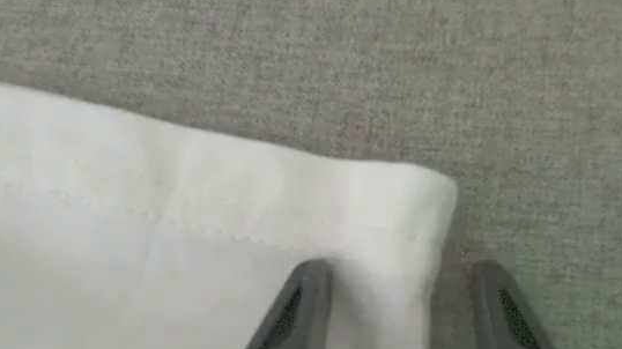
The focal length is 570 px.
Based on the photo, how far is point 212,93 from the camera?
13.7 centimetres

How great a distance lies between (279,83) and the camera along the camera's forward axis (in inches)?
5.34

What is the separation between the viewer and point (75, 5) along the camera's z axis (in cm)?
15.6

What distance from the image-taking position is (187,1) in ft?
0.492

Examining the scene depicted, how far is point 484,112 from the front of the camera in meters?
0.119
